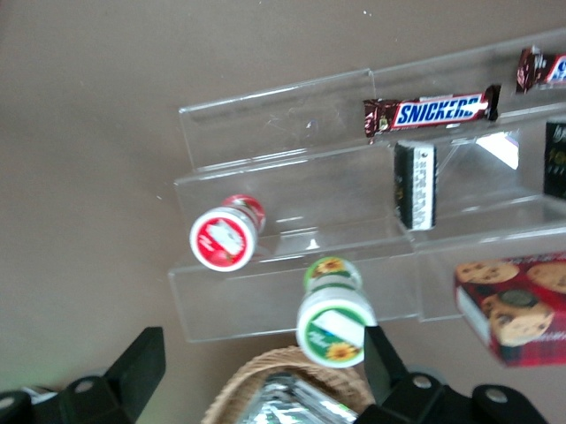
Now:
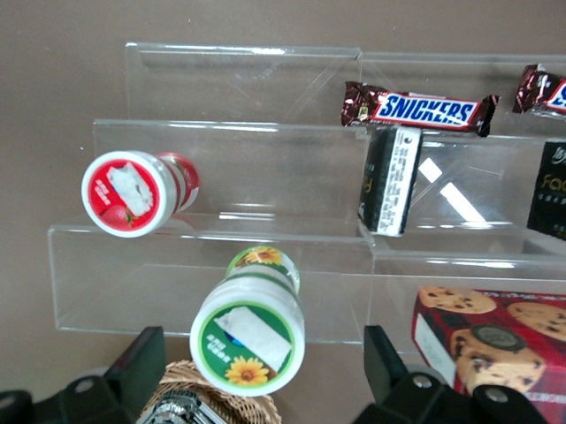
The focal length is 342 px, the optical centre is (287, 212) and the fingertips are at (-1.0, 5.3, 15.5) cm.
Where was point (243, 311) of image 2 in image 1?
[330, 313]
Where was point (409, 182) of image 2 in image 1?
[431, 186]
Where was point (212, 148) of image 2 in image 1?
[268, 184]
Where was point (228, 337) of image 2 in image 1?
[322, 331]
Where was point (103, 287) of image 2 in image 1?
[216, 307]
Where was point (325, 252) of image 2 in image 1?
[375, 252]
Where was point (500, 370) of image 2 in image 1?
[520, 322]
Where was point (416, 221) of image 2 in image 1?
[445, 207]
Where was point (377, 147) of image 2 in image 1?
[400, 162]
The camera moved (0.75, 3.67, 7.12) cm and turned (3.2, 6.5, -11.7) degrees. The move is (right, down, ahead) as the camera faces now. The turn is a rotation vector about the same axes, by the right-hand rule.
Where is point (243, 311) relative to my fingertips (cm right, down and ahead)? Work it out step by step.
Same point in image 1: (330, 313)
Lens distortion: small
Corrected for the turn = (330, 313) rotated by (-3.2, -6.5, 11.7) degrees = (268, 336)
Shift in x = 268 - 243 = 25 px
Pixels from centre = 268 - 287 = -19 px
Depth = (focal length * move right - pixels from centre * move ahead) / shift = (342 * 0.75 - (-19) * 7.12) / 25 = (256.5 - (-135.28)) / 25 = 391.78 / 25 = 15.7 cm
Right of the camera = (x - centre x) * depth / focal length = (243 - 287) * 15.7 / 342 = -2.0 cm
Down from the camera = (y - centre y) * depth / focal length = (311 - 212) * 15.7 / 342 = 4.5 cm
From the fingertips = (right, down, depth) - fingertips = (-2.0, 4.5, 15.7) - (-1.0, 5.3, 15.5) = (-1.0, -0.8, 0.2) cm
Is that point where the fingertips would close? yes
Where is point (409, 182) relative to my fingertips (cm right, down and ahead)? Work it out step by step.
Same point in image 1: (431, 186)
Lens distortion: small
Corrected for the turn = (431, 186) rotated by (-3.2, -6.5, 11.7) degrees = (388, 230)
Shift in y = 230 - 182 = 48 px
Pixels from centre = 230 - 212 = 18 px
Depth = (focal length * move down - pixels from centre * move ahead) / shift = (342 * 3.67 - 18 * 7.12) / 48 = (1255.14 - 128.16) / 48 = 1126.98 / 48 = 23.5 cm
Right of the camera = (x - centre x) * depth / focal length = (409 - 287) * 23.5 / 342 = 8.4 cm
Down from the camera = (y - centre y) * depth / focal length = (182 - 212) * 23.5 / 342 = -2.1 cm
From the fingertips = (right, down, depth) - fingertips = (8.4, -2.1, 23.5) - (-1.0, 5.3, 15.5) = (9.4, -7.4, 8.0) cm
Is that point where the fingertips would close? no
